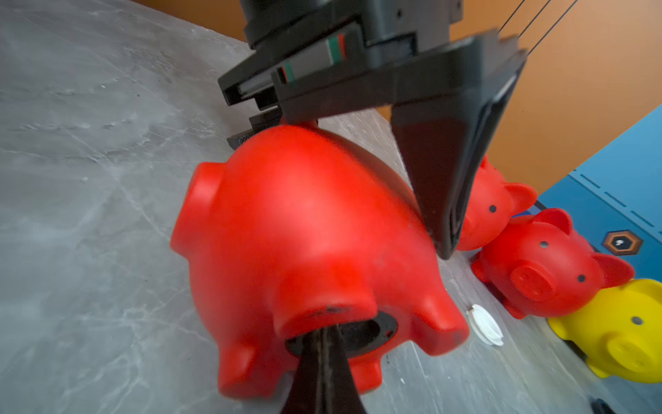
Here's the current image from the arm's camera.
From the hand's current position, the red piggy bank at pixel (541, 265) is to the right.
Looking down the gripper's axis, the fingertips are behind the red piggy bank at pixel (541, 265) by 0.122 meters.
